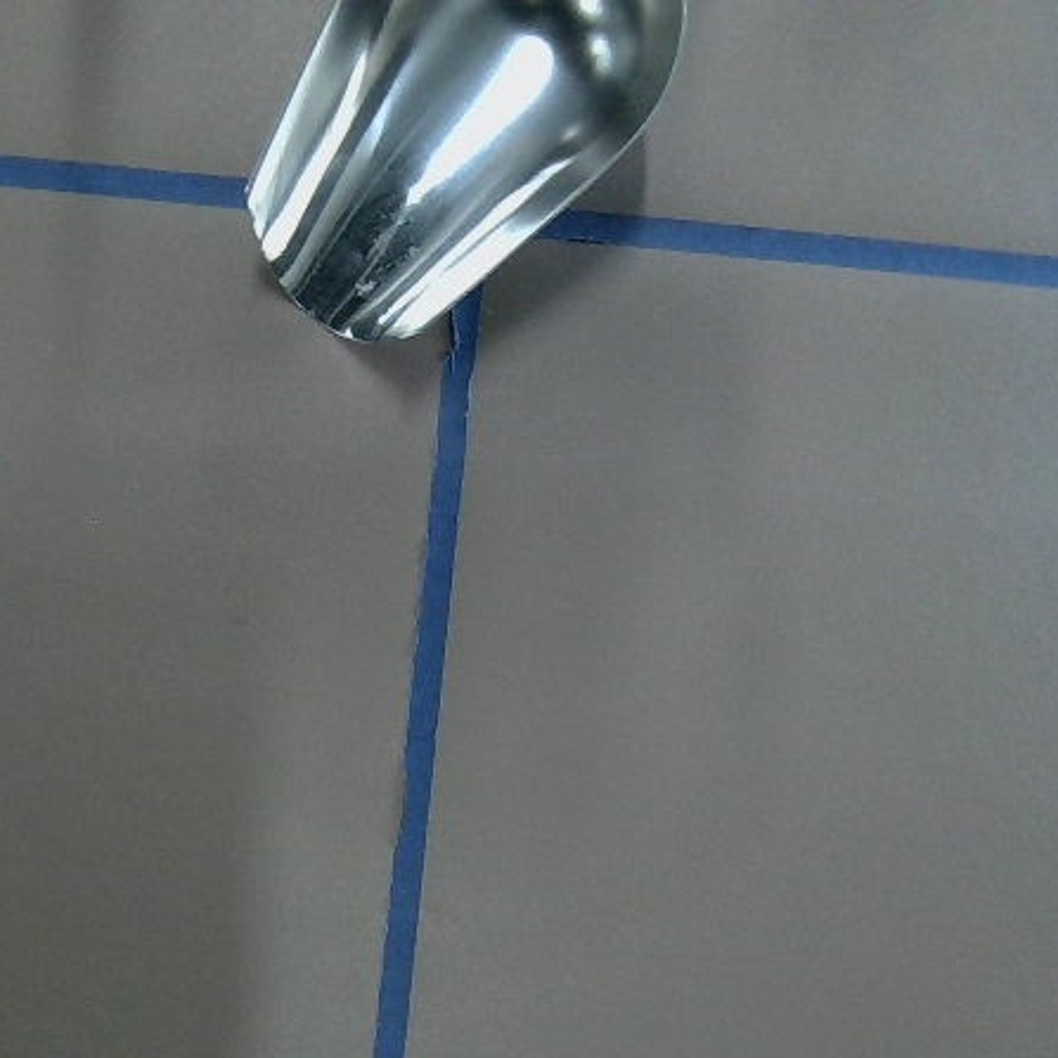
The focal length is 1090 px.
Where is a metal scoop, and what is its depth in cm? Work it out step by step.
Pixel: (462, 140)
Edges: (254, 171), (604, 171)
Apparent span = 604 - 254 = 350 px
Physical span ~ 10.8 cm
Depth = focal length * physical span / apparent span = 1090 * 10.8 / 350 = 33.6 cm
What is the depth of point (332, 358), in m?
0.357
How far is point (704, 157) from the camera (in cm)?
35.5
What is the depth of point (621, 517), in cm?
35.7
